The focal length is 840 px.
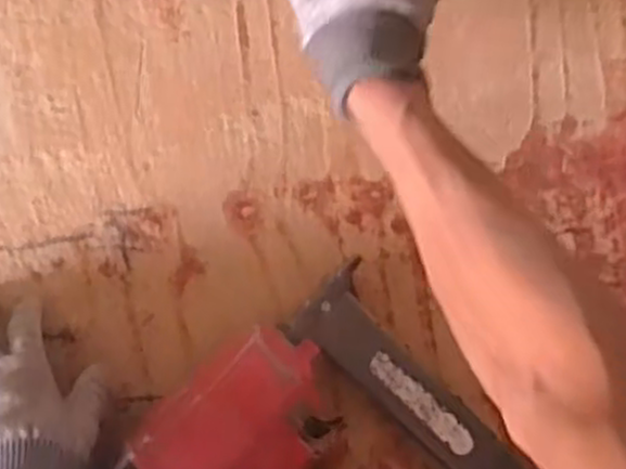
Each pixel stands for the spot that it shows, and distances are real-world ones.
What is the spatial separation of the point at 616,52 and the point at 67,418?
0.520 metres

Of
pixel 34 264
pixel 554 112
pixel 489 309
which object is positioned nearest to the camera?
pixel 489 309

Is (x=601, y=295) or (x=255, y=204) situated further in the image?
(x=601, y=295)

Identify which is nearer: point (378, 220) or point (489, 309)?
point (489, 309)

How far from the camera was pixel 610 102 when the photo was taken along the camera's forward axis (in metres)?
0.713

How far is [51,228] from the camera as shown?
0.637 m

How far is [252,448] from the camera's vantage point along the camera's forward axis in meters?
0.591

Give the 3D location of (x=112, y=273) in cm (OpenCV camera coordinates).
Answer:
(-15.5, 3.0, 64.5)

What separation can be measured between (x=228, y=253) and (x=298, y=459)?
169 mm

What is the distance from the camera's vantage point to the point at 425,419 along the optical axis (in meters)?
0.643

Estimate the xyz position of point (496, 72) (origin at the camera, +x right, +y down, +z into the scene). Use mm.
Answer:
(146, -129, 692)

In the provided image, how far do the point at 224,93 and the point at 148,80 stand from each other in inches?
2.29

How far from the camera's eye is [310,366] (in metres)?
0.614

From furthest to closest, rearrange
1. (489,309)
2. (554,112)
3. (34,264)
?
(554,112) > (34,264) > (489,309)

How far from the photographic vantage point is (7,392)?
1.759 ft

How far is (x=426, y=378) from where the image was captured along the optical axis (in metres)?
0.648

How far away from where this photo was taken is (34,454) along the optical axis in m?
0.527

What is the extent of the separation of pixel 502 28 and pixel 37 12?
361 millimetres

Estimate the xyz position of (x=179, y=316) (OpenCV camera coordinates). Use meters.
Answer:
(-0.105, 0.065, 0.650)

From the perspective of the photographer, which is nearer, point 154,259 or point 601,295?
point 154,259

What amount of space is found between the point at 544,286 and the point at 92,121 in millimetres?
374

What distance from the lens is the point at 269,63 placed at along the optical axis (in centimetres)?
66.4

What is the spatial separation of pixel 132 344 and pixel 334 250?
17.5 cm
